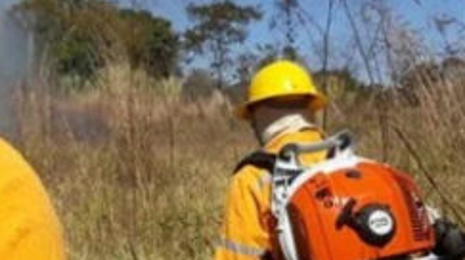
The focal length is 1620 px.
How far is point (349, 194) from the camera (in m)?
3.937
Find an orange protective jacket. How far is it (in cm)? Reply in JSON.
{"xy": [257, 253], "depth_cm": 447.4}
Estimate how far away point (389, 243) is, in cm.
389.8
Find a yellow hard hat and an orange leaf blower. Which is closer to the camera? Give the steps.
Yellow hard hat: pixel (280, 86), depth ≈ 493.6 cm
Orange leaf blower: pixel (353, 234), depth ≈ 391.4 cm
Depths: 391.4 < 493.6
Answer: orange leaf blower
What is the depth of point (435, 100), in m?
4.564
